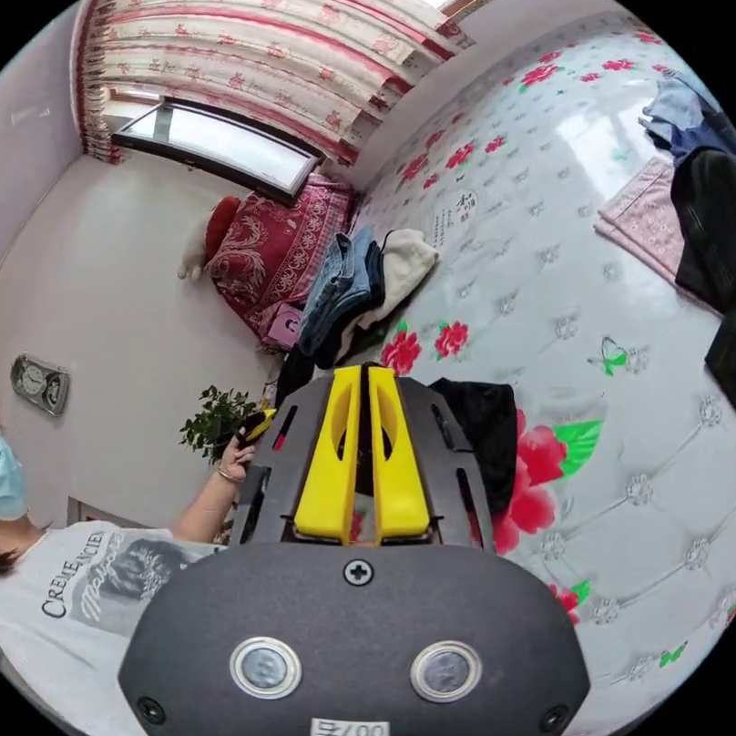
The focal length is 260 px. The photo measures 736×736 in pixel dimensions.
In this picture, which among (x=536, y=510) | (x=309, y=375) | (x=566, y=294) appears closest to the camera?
(x=536, y=510)

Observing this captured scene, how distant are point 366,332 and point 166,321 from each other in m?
1.503

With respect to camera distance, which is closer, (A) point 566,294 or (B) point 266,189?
(A) point 566,294

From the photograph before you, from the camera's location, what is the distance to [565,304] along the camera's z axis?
32.1cm

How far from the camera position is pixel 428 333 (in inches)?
22.78

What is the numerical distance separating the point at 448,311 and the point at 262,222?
1331 millimetres

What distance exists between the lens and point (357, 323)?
2.478 ft

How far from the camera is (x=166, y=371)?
4.510 ft

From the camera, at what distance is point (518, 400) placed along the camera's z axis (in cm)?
34.1

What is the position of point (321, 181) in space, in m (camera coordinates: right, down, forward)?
(-0.309, -1.319, 1.519)

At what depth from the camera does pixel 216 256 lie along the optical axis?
1.239 meters

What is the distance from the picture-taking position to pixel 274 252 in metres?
1.312

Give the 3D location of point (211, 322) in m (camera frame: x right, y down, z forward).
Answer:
(-1.080, -0.328, 1.558)

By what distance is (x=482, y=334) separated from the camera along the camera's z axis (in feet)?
1.464

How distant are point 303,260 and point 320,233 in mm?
235

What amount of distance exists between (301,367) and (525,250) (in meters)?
0.973

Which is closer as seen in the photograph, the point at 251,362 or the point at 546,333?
the point at 546,333

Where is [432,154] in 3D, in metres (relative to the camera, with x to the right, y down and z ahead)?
(0.319, -0.997, 0.942)

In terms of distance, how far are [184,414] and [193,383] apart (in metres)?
0.222

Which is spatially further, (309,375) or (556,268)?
(309,375)

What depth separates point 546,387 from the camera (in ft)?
1.022

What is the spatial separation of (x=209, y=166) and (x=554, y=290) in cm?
186.1

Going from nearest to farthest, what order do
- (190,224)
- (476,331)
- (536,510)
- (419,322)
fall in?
(536,510), (476,331), (419,322), (190,224)
